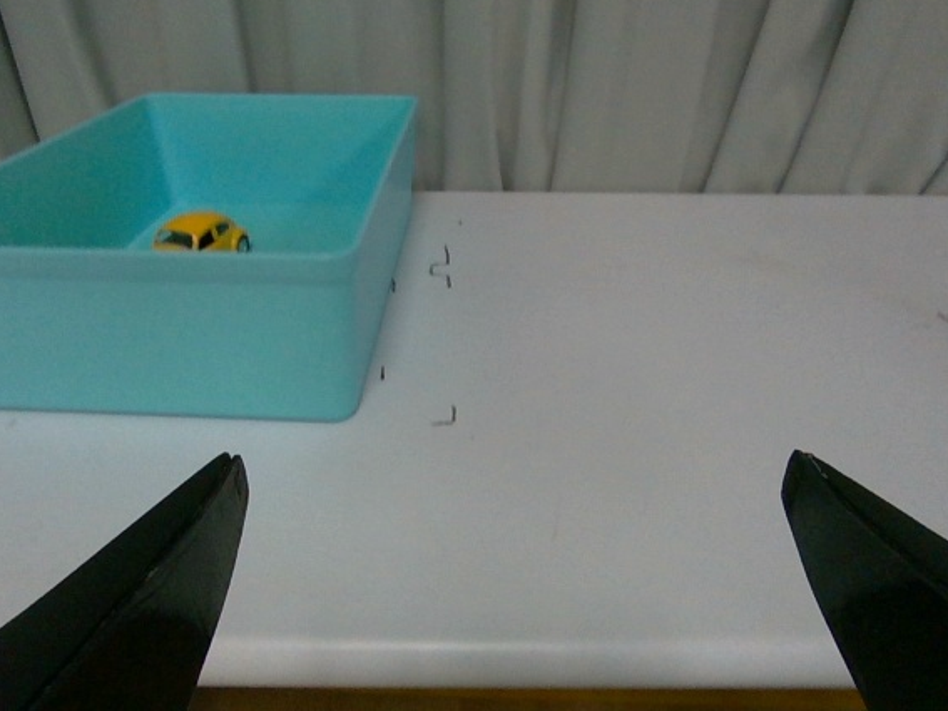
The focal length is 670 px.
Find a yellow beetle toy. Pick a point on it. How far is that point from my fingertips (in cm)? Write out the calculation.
Where the fingertips would meet: at (502, 459), depth ≈ 10.2 cm
Yellow beetle toy: at (201, 231), depth ≈ 52.0 cm
Ahead = object depth − fingertip depth = 52.0 − 10.2 = 41.8 cm
Right of the fingertips ≈ -19.9 cm
Down from the fingertips ≈ -9.0 cm
Total distance = √(ahead² + right² + down²) = √(41.8² + (-19.9)² + (-9.0)²) = 47.2 cm
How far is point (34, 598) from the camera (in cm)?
28.6
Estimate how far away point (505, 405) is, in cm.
39.7
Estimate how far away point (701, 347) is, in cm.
45.9
